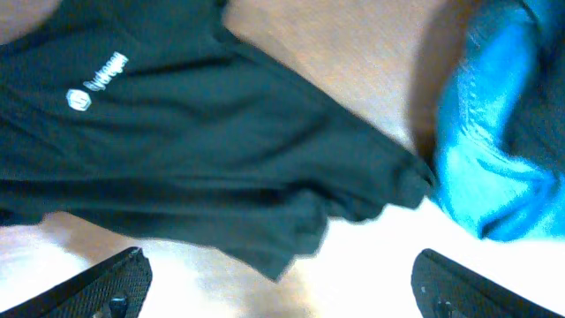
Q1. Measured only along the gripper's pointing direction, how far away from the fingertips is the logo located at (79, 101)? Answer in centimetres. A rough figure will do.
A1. 28

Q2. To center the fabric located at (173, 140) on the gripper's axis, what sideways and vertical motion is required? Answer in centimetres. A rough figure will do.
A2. left by 14, down by 6

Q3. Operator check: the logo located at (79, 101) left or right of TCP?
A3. left

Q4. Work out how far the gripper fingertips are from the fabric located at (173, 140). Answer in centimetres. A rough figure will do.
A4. 31

